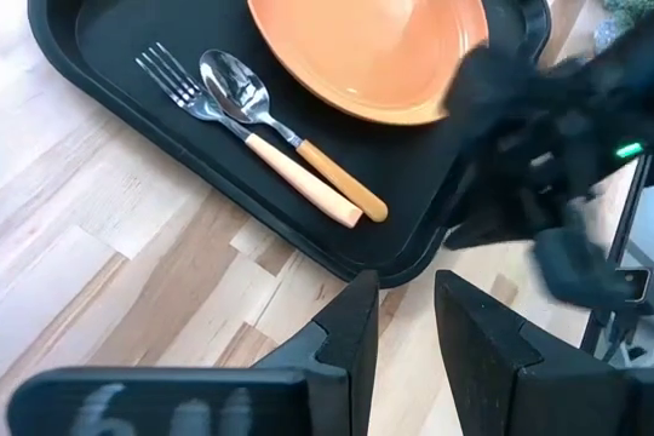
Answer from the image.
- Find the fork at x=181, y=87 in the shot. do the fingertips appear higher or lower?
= lower
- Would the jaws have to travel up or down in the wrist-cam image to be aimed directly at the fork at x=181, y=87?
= up
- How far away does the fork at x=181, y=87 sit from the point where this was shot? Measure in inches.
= 12.0
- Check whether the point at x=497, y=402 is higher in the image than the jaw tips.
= no
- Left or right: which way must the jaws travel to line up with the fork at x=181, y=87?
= left
